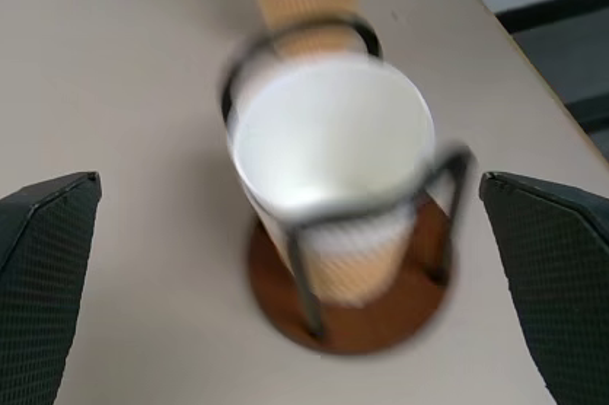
What's the real length of the cup near <332, 130>, longest dimension?
Answer:
10.8 cm
